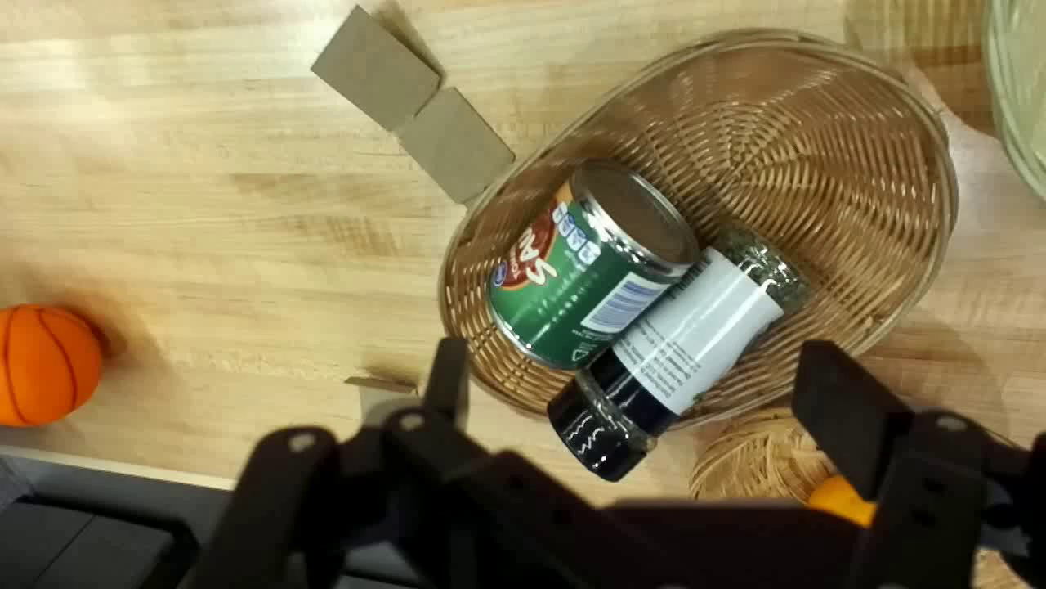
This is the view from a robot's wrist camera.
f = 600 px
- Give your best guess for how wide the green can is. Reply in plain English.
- The green can is approximately 6 cm in width.
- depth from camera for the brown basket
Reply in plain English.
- The camera's distance to the brown basket comes out to 26 cm.
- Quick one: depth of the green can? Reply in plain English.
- Measured from the camera, the green can is 25 cm away.
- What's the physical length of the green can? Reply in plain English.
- At full length, the green can measures close to 10 cm.
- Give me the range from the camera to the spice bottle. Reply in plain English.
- By my estimate, the spice bottle is 26 cm from the camera.
